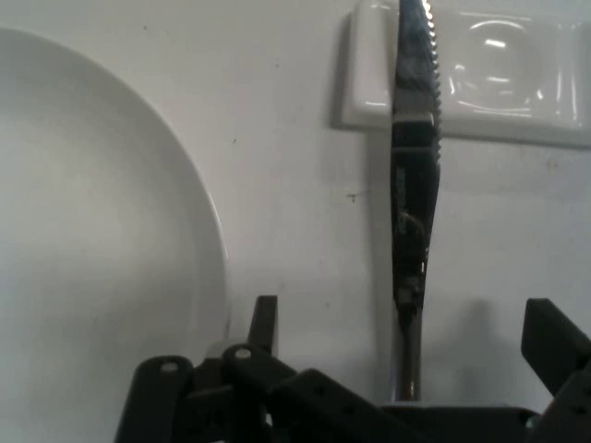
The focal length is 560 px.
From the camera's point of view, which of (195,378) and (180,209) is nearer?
(195,378)

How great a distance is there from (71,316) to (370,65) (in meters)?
0.141

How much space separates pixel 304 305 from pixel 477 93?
9.9 centimetres

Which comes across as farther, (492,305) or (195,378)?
(492,305)

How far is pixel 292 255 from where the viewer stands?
0.211m

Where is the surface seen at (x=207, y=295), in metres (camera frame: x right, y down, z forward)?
(-0.032, 0.027, 0.201)

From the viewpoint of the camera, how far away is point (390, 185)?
0.211 meters

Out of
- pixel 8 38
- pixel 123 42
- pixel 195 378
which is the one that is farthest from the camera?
pixel 123 42

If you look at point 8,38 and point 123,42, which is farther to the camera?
point 123,42

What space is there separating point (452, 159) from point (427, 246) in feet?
0.123

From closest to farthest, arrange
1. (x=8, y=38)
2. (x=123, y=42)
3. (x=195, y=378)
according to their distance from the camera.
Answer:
(x=195, y=378), (x=8, y=38), (x=123, y=42)

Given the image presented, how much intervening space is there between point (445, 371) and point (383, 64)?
0.379 feet

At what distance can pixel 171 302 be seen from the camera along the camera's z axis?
8.11 inches

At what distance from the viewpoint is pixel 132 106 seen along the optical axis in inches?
7.74

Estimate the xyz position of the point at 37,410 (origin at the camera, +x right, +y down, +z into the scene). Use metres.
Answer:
(-0.095, 0.070, 0.207)

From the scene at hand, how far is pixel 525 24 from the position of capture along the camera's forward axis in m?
0.199

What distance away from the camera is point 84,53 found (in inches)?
8.25

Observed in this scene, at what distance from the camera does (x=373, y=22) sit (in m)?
0.197

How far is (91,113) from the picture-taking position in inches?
7.93

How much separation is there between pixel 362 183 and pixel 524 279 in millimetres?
71

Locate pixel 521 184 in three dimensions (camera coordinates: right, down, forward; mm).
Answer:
(84, -14, 210)

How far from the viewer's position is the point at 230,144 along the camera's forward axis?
21.0 centimetres

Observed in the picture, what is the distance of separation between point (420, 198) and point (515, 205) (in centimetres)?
4.4
